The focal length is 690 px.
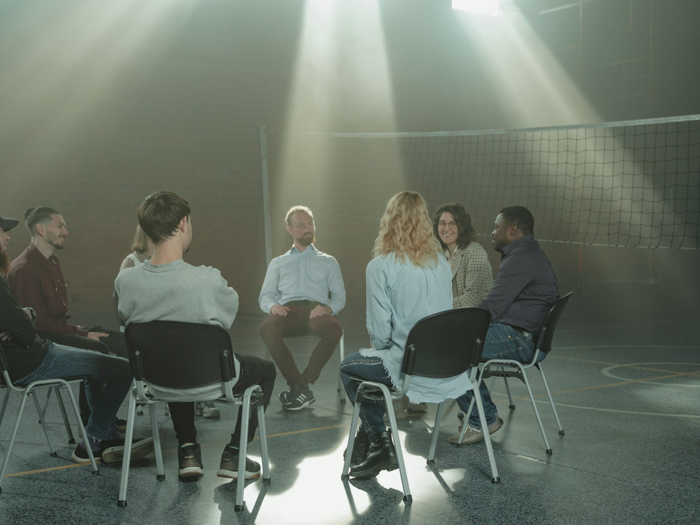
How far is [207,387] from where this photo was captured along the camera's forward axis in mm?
2662

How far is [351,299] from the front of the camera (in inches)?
424

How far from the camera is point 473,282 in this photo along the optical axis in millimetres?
4061

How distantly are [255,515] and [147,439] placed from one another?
95 centimetres

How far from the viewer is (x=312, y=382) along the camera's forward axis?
4.45 m

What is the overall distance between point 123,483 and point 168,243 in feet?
3.14

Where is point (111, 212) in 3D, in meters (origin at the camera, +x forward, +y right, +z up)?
(8.73, -3.05, 0.63)

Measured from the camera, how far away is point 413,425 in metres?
3.91

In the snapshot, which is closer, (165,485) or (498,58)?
(165,485)

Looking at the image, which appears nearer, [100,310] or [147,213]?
[147,213]

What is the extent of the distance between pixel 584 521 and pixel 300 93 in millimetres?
8638

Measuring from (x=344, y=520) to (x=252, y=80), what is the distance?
324 inches

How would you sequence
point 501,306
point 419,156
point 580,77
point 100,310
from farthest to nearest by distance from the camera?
1. point 580,77
2. point 419,156
3. point 100,310
4. point 501,306

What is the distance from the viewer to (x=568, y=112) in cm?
1408

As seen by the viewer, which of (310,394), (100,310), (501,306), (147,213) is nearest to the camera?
(147,213)

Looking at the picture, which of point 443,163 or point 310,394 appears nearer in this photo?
point 310,394

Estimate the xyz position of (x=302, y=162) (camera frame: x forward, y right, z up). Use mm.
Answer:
(10262, -711, 1499)

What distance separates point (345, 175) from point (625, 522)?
8.61 meters

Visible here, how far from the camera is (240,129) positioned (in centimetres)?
975

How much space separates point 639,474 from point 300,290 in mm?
2468

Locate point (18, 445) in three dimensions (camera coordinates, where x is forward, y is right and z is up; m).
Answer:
(3.49, -1.70, -0.94)

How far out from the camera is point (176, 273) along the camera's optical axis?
2714 millimetres

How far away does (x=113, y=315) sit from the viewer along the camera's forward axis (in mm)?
8789
